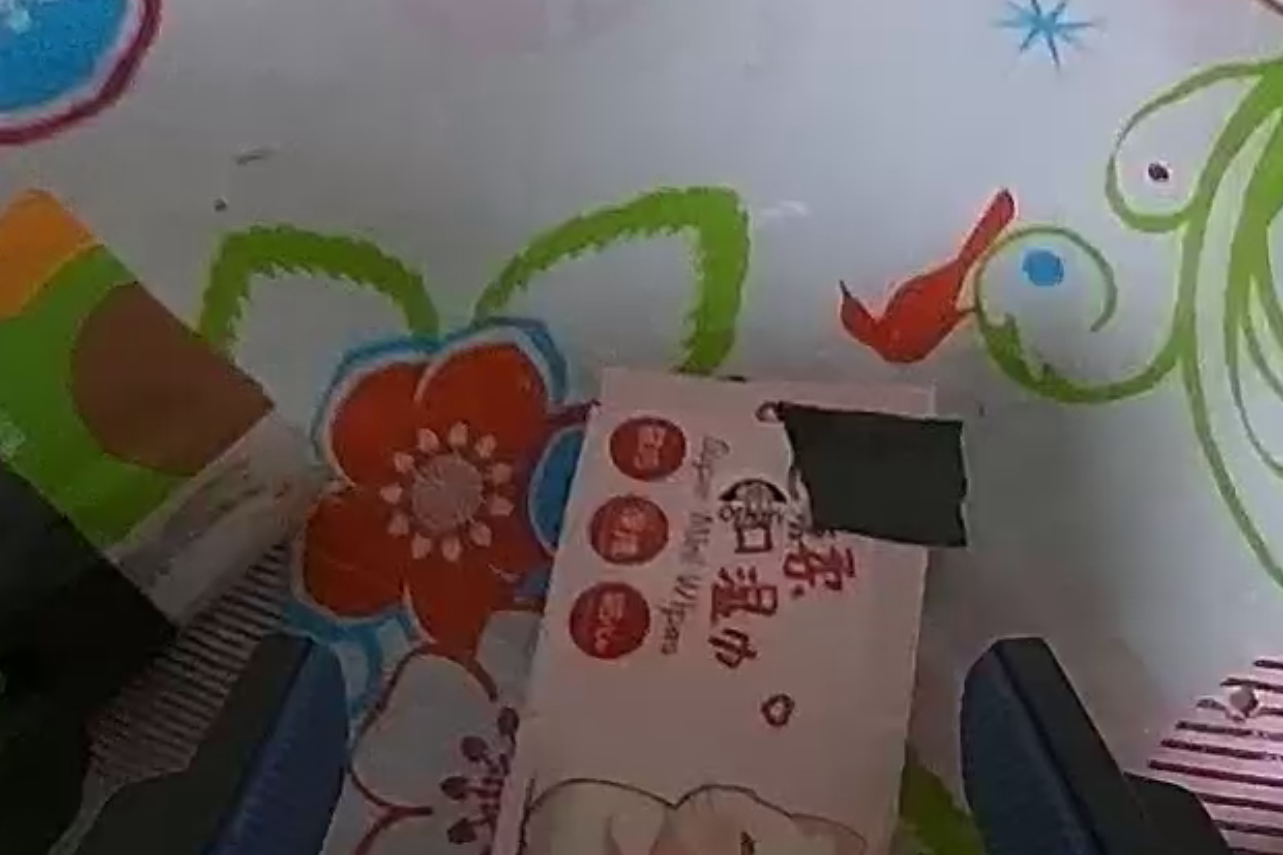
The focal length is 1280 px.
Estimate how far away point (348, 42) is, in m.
0.19
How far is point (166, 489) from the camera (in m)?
0.13
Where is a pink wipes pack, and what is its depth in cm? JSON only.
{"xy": [694, 798], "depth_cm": 12.1}
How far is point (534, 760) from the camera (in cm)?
12.5
